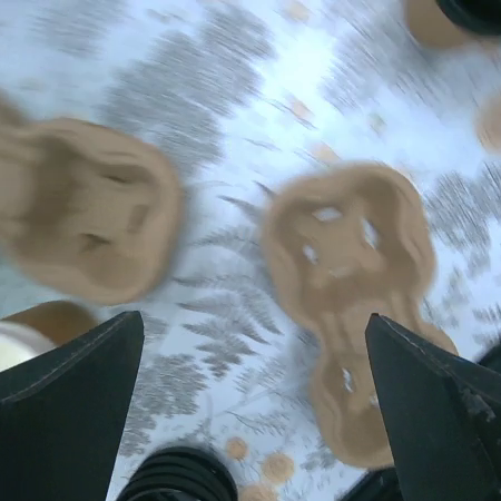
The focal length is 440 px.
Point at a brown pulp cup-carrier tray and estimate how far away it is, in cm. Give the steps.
Pixel: (80, 200)
Edge pixels: (7, 253), (53, 120)
Apparent size = √((53 - 7)² + (253 - 120)²) = 141 px
True size ≈ 8.7 cm
Depth = focal length · true size / apparent size = 440 · 8.7 / 141 = 27.1 cm
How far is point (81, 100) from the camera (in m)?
0.30
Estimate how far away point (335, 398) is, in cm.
30.9
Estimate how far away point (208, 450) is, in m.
0.37
